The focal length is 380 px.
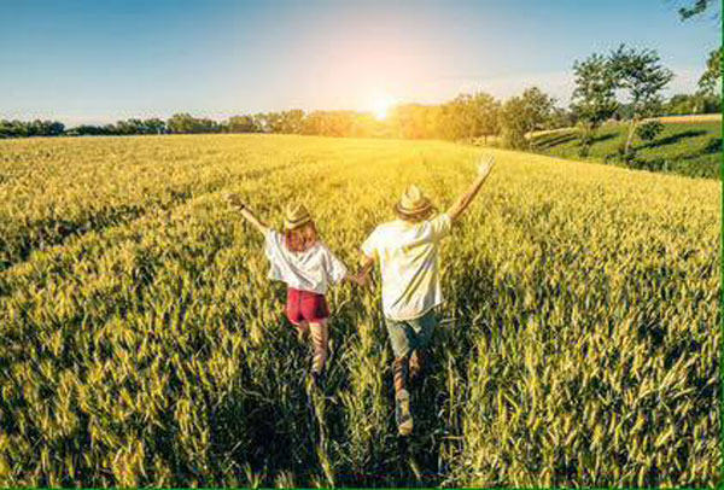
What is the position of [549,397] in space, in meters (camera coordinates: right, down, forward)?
(1.00, 0.82, 2.02)

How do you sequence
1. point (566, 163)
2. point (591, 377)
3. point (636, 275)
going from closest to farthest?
point (591, 377)
point (636, 275)
point (566, 163)

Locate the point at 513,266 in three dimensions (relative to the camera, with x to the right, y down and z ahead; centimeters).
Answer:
(164, 23, 409)

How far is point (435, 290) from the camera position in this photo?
8.87 feet

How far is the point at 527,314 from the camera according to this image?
3.23m

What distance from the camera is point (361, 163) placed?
68.1ft

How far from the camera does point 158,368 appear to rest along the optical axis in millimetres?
2539

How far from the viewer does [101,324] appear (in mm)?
3297

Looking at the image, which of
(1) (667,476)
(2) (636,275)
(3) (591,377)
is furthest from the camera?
(2) (636,275)

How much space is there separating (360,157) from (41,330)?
78.2 ft

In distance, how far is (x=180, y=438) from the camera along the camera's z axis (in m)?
2.03

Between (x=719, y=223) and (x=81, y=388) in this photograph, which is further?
(x=719, y=223)

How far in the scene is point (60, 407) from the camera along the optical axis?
219 centimetres

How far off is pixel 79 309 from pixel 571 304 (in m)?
4.53

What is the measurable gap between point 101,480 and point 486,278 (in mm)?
3479

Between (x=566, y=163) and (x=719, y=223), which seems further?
(x=566, y=163)

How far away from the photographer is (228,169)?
1594 centimetres

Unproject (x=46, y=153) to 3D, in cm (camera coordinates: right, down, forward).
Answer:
(-2293, -662, 2748)

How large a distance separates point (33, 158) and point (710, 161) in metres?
56.0

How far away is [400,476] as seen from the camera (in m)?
2.24

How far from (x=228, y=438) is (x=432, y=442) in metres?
1.24

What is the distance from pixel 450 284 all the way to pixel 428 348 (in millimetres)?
907

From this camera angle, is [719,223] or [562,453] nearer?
[562,453]
